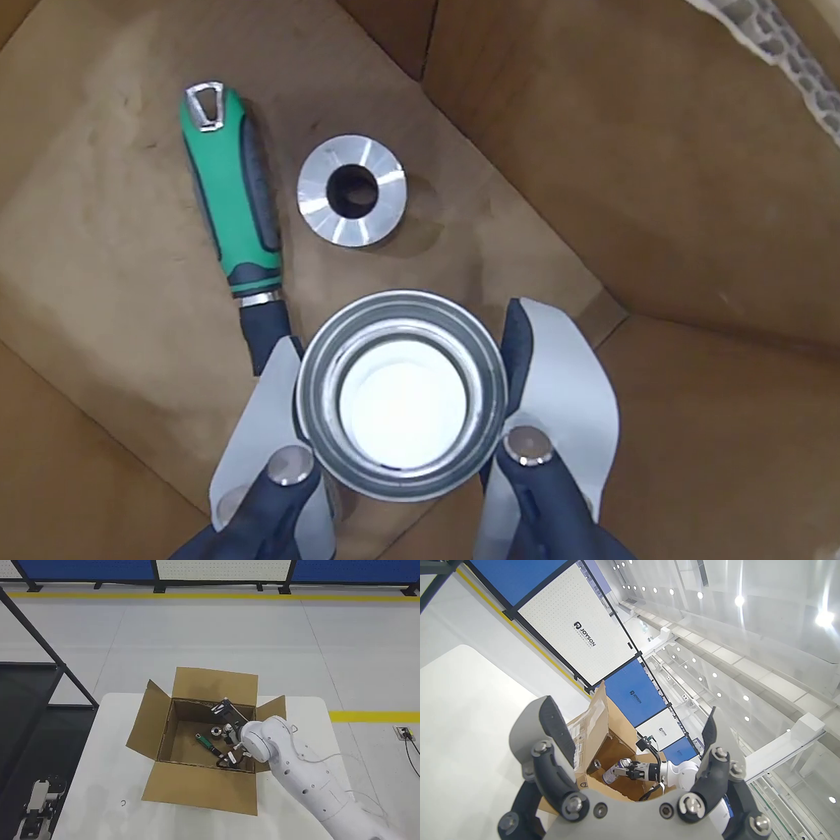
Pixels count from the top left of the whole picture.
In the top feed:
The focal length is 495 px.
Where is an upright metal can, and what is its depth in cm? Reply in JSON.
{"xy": [401, 408], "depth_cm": 9.0}
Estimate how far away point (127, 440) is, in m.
0.237
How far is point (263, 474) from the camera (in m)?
0.086
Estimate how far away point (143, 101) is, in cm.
21.5
